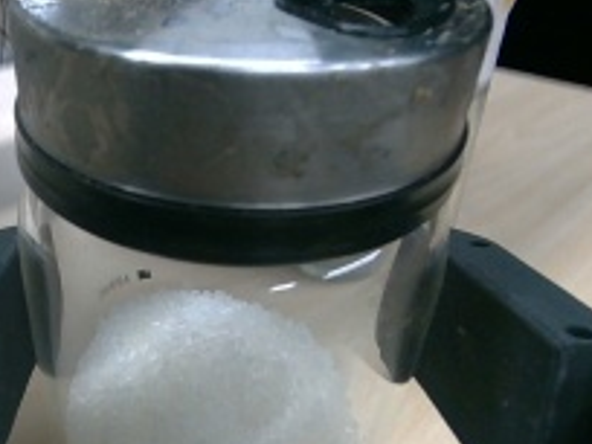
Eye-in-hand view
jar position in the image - <239, 233>
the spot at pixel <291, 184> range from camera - 64 millimetres
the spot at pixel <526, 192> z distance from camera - 416 millimetres
